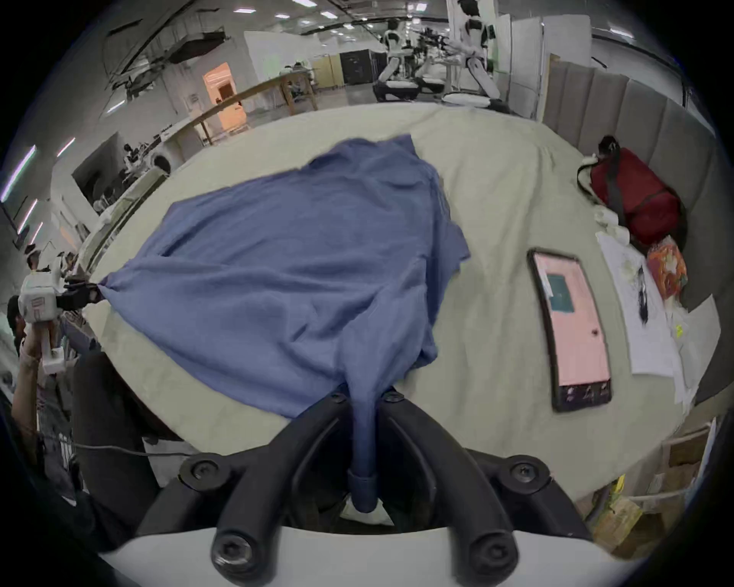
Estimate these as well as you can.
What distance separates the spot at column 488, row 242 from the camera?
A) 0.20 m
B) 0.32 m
A) 0.20 m
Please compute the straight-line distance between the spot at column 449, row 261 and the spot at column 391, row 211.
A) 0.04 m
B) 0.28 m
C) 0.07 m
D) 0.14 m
C) 0.07 m
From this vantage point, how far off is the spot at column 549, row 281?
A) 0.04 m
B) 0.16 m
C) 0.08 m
B) 0.16 m
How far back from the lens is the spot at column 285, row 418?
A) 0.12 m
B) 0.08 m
A) 0.12 m
